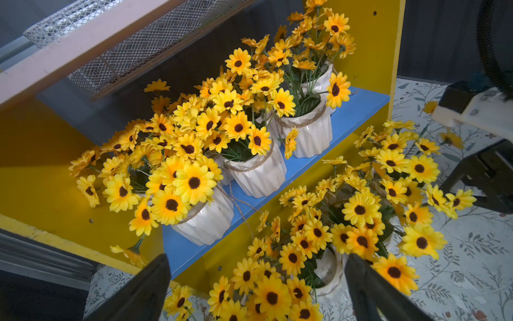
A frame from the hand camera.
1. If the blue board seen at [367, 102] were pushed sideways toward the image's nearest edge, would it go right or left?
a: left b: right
b: right
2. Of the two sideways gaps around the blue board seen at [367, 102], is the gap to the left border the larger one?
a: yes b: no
a: yes
